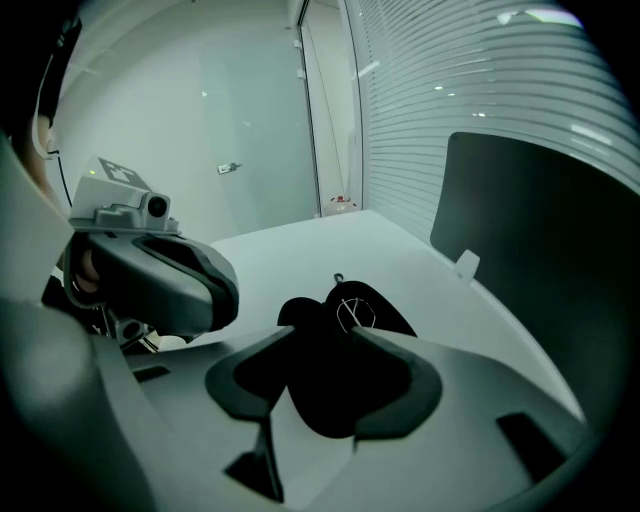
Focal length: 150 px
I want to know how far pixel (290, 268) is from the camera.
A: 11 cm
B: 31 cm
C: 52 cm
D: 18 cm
B
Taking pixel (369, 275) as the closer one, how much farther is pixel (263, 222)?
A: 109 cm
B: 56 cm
A
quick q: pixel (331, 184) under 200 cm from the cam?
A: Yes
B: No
A
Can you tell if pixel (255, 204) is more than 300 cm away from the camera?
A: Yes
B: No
B
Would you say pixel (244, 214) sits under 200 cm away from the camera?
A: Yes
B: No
A
